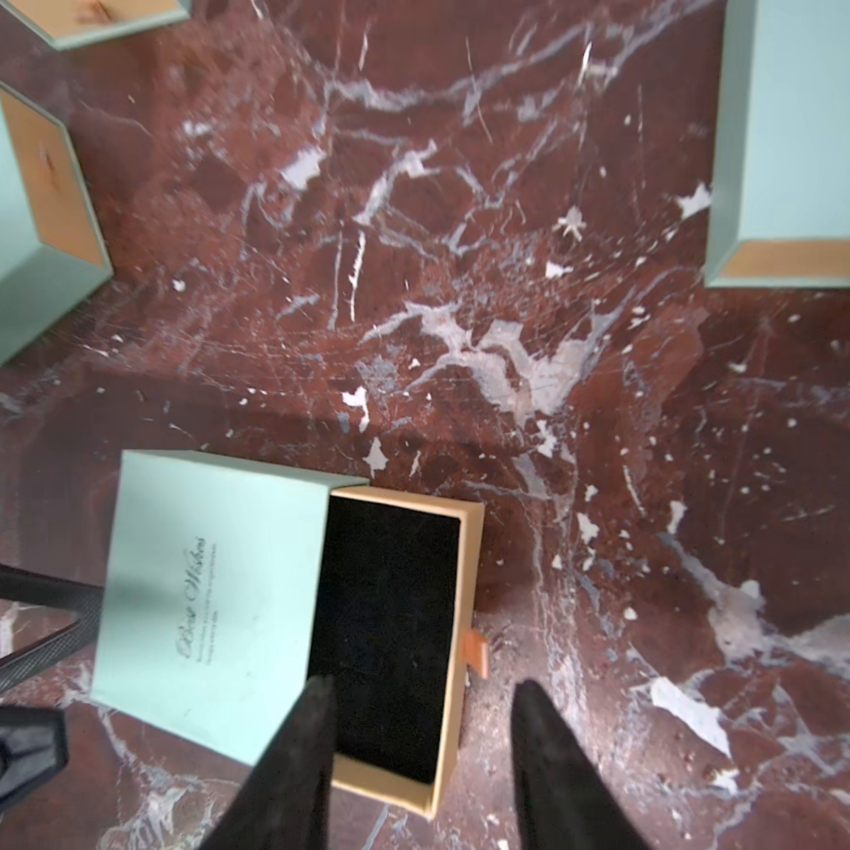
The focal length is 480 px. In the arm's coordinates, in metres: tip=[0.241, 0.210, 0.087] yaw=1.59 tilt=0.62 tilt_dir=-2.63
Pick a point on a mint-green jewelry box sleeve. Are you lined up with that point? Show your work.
Mint-green jewelry box sleeve: at (218, 523)
Where the gripper would land if it went straight down: (494, 594)
Gap right in the picture ≈ -0.092 m
Gap up in the picture ≈ 0.024 m
Picture right, in the arm's axes = (cos(yaw), sin(yaw)) = (cos(1.59), sin(1.59)) = (-0.019, 1.000)
Picture up, in the arm's axes = (-sin(yaw), cos(yaw)) = (-1.000, -0.019)
Move = gap right * picture right + gap up * picture up = -0.092 * (-0.019, 1.000) + 0.024 * (-1.000, -0.019) = (-0.022, -0.092) m
Target = tip + move = (0.241, 0.210) + (-0.022, -0.092) = (0.219, 0.118) m
Distance to move = sqrt((-0.022)^2 + (-0.092)^2) = 0.095 m
Lined up (within 0.02 m)? 0.095 >= 0.02, so no
